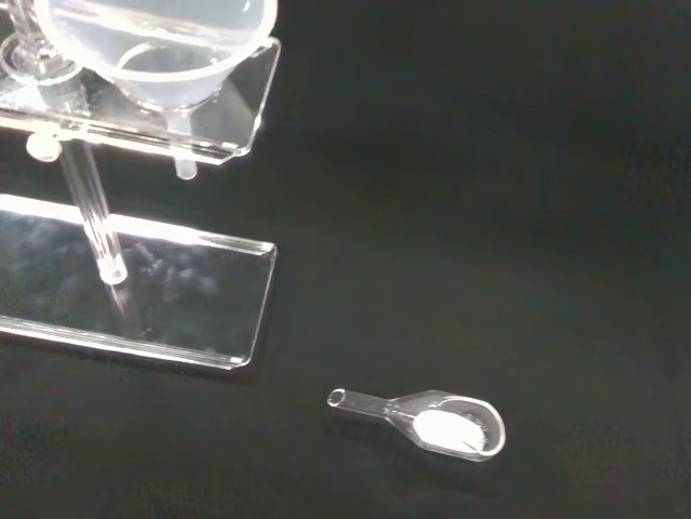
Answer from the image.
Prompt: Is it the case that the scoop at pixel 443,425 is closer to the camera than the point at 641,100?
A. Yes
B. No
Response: A. Yes

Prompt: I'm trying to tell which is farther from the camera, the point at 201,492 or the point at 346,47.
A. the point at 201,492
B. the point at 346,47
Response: B. the point at 346,47

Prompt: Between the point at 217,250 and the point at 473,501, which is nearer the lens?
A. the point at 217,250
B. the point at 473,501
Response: B. the point at 473,501

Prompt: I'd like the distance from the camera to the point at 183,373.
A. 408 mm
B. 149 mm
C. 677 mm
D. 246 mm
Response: A. 408 mm

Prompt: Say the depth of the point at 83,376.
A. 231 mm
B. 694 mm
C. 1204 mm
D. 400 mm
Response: D. 400 mm

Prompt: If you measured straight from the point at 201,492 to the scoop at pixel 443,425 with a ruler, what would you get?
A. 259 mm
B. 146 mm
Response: B. 146 mm

